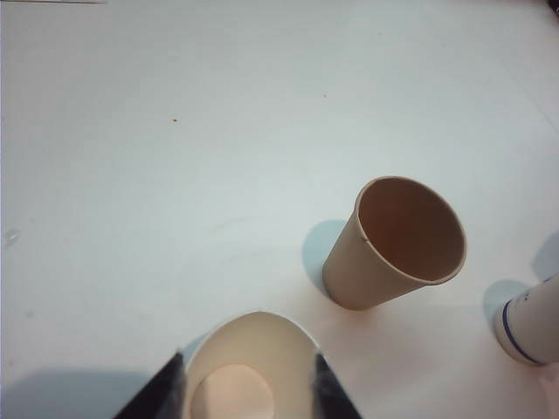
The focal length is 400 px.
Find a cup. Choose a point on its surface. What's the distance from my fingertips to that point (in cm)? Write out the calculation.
Where the fingertips would meet: pixel (248, 369), depth ≈ 9.5 cm
Cup: pixel (400, 243), depth ≈ 30.1 cm
Forward = object depth - fingertip depth = 30.1 - 9.5 = 20.6 cm
Right of the fingertips ≈ 9.5 cm
Down from the fingertips ≈ -1.3 cm
Total distance = √(forward² + right² + down²) = √(20.6² + 9.5² + (-1.3)²) = 22.7 cm
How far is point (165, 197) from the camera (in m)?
0.319
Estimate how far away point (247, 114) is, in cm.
38.9
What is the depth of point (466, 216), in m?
0.394
